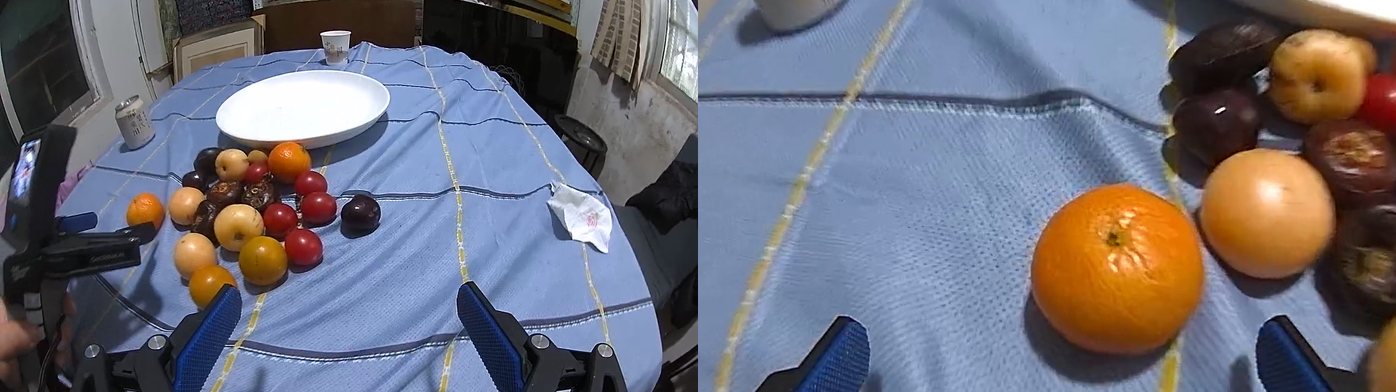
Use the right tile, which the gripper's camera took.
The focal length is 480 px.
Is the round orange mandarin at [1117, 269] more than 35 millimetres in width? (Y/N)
Y
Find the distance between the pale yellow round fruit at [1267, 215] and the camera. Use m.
0.129 metres
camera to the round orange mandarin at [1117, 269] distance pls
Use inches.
4.4 inches
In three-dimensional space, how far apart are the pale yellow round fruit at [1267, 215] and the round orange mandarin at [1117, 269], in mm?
51 millimetres
